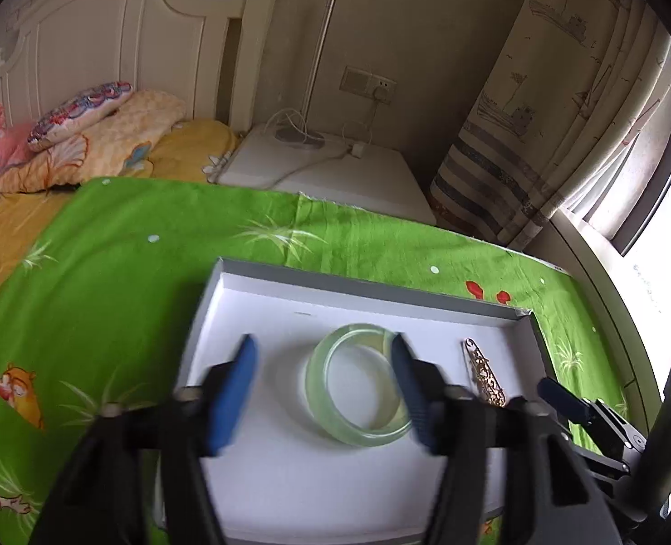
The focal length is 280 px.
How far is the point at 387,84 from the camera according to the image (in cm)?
74.3

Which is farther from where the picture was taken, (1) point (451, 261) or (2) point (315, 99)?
(2) point (315, 99)

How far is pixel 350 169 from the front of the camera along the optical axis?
706 millimetres

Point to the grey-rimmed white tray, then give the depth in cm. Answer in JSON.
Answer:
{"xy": [280, 281], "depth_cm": 19.5}

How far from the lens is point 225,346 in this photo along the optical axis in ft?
0.542

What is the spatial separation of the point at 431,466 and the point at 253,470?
0.370 feet

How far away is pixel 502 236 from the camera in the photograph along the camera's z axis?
555 millimetres

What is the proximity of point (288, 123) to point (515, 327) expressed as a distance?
83.7cm

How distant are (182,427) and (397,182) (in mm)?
767

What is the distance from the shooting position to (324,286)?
20.1 cm

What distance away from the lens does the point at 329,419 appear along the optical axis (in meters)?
0.136

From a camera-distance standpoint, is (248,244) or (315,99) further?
(315,99)

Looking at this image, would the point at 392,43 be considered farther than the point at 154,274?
Yes

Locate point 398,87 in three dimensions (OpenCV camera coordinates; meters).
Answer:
(0.212, -0.602, 0.750)

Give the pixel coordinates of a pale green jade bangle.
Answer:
(355, 386)

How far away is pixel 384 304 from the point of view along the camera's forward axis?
0.214 m

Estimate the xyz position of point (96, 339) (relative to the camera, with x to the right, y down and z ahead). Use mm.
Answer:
(-164, 47, 137)

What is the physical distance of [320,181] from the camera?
0.625 metres

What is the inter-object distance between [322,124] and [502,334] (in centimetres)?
84.0
